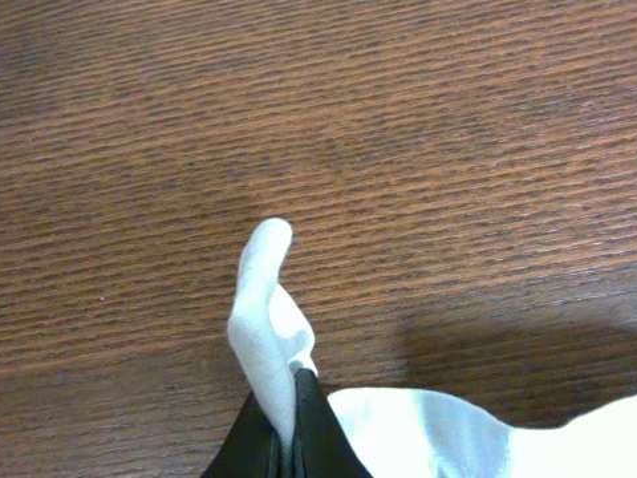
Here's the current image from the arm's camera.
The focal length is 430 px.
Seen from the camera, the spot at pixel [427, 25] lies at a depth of one hundred nine millimetres.
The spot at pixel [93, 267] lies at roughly one hundred nine millimetres from the camera.
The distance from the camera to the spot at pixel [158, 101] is one hundred eleven millimetres.
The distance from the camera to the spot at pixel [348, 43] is one hundred ten millimetres.
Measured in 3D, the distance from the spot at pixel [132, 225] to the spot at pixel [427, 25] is ninety-one millimetres.
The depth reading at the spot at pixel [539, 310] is one hundred four millimetres.
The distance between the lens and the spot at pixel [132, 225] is one hundred ten millimetres.
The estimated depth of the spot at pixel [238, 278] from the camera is one hundred four millimetres.
